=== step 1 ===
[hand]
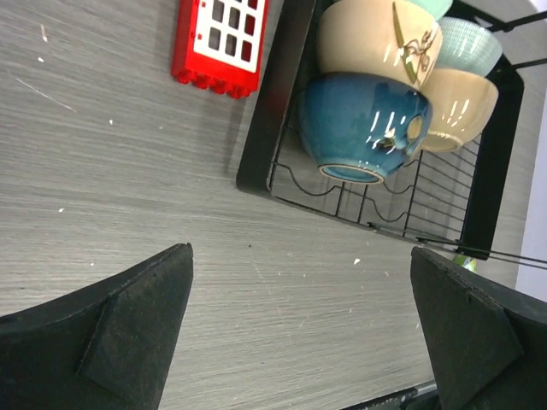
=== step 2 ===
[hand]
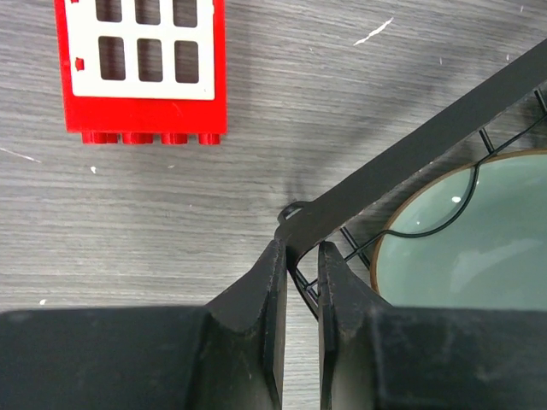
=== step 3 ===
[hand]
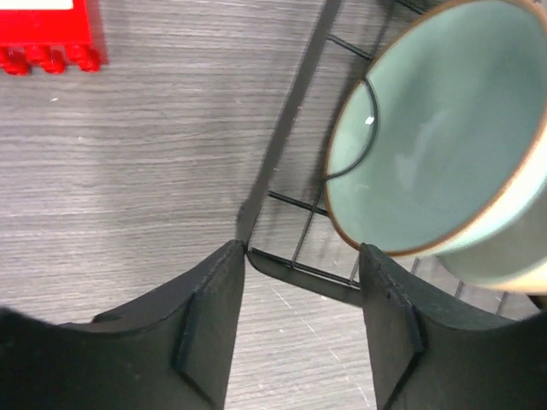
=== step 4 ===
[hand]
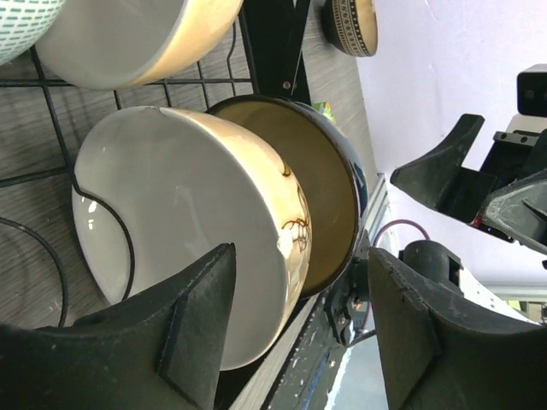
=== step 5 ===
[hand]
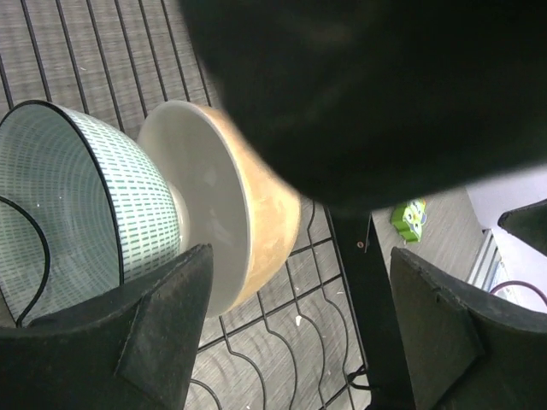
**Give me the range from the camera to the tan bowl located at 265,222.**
17.0cm.

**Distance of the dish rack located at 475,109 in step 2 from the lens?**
14.5cm.

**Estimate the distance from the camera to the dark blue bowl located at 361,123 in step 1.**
27.9cm.

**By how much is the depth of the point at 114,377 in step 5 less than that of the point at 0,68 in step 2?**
10.1cm.

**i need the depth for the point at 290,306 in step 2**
21.1cm.

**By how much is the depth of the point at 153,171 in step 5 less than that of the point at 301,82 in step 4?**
14.0cm.

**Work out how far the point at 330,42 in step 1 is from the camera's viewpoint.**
30.2cm.

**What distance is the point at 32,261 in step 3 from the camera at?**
20.1cm.

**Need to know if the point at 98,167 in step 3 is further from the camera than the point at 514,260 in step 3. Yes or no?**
Yes.

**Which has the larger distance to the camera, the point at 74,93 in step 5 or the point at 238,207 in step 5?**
The point at 74,93 in step 5.

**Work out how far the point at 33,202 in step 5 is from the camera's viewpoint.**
19.1cm.

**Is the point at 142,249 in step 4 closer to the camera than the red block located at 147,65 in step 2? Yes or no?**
No.

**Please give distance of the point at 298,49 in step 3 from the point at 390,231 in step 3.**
12.1cm.

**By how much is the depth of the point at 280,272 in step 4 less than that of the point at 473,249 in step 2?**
6.7cm.

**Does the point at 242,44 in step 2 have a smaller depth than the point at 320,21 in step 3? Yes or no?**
Yes.

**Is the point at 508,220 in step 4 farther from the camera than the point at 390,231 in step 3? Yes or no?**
Yes.

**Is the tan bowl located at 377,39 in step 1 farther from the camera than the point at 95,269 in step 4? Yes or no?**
Yes.

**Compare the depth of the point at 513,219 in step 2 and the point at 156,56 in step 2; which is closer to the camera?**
The point at 156,56 in step 2.

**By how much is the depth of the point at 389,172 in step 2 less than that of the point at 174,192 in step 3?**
6.2cm.

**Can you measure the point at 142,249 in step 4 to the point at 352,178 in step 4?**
11.3cm.

